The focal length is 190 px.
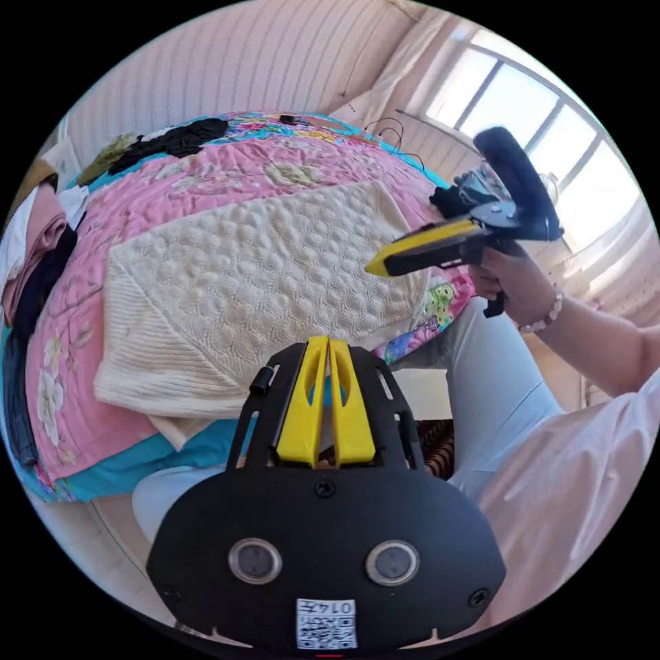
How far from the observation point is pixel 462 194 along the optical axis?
35.2 cm

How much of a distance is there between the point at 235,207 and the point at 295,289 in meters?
0.151

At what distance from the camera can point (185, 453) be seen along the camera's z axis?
5.84 inches

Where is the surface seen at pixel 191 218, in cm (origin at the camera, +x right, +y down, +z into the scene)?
(-18.7, -15.3, 18.5)

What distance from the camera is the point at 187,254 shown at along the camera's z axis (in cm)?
17.7

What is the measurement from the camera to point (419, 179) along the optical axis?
1.869 ft

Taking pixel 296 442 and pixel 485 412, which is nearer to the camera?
pixel 296 442

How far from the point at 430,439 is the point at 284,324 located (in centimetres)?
30.8

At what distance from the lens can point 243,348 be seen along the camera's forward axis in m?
0.182

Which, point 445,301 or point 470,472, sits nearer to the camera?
point 470,472

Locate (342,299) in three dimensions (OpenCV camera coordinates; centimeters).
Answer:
(1.0, -4.3, 22.9)

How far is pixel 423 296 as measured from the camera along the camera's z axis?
28.2cm

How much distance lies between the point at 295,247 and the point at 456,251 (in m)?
0.190

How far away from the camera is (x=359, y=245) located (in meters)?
0.273

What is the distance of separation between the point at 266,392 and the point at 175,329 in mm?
154

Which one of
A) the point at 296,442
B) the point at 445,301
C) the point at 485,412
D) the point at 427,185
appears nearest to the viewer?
the point at 296,442

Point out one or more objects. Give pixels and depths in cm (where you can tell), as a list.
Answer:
- pink flowered bedspread (227, 166)
- white knitted long sleeve shirt (261, 276): 20.3 cm

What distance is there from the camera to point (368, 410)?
75mm
